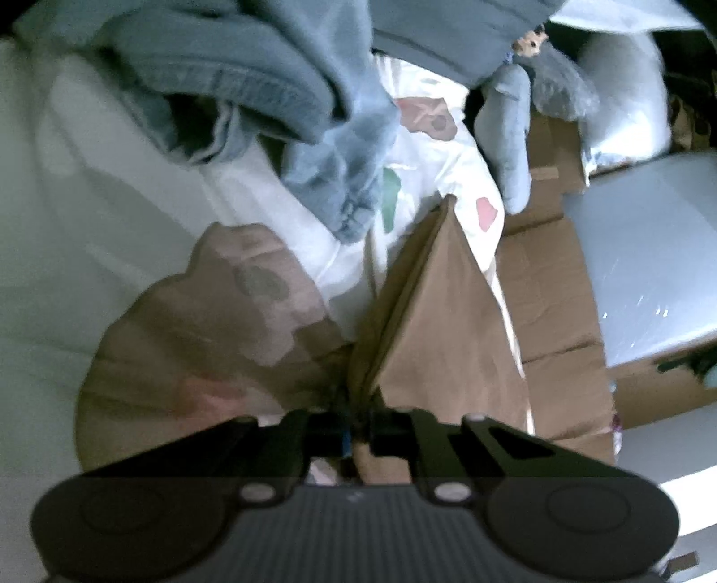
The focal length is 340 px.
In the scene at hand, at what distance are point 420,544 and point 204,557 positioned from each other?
0.035m

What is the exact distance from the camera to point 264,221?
6.43 inches

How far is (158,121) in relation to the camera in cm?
11.4

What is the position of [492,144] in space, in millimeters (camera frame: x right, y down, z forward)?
(227, -285, 457)

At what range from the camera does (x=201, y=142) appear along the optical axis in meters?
0.121

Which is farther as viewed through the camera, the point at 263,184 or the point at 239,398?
the point at 263,184

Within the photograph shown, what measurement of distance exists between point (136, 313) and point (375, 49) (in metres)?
0.438

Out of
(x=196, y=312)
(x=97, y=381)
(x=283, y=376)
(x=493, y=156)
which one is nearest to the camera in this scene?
(x=97, y=381)

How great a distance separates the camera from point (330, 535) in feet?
0.152

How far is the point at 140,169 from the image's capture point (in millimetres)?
109

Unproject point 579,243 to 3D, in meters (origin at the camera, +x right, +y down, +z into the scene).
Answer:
(0.488, -0.160, 0.586)

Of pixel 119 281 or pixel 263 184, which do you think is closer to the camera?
pixel 119 281

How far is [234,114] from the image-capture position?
0.368ft

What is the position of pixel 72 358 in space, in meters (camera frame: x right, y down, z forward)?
(-0.092, 0.013, 0.077)

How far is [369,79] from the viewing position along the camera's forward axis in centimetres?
24.2

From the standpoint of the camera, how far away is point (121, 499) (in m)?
0.047

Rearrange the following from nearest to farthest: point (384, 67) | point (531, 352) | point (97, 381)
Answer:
point (97, 381) < point (384, 67) < point (531, 352)

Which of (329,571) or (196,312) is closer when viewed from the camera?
(329,571)

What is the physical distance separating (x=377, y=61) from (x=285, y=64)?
1.140 feet

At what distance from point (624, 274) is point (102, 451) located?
860 millimetres

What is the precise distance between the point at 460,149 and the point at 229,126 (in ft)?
1.272

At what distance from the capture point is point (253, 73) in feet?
0.295

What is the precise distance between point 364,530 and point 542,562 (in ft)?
0.101
